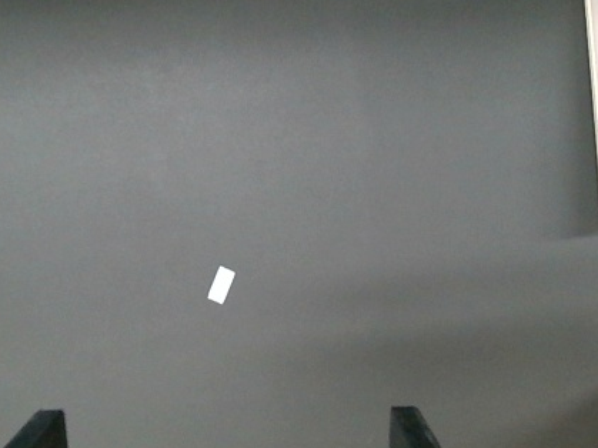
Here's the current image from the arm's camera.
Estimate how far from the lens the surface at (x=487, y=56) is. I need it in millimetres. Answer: 549 millimetres
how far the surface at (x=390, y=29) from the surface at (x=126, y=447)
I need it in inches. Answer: 20.3 inches
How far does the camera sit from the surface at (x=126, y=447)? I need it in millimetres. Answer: 587 millimetres
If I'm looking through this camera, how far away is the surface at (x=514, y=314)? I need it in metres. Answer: 0.576 metres
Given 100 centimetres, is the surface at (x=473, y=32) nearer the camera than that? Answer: yes
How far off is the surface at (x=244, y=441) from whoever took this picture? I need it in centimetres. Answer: 58.9 centimetres
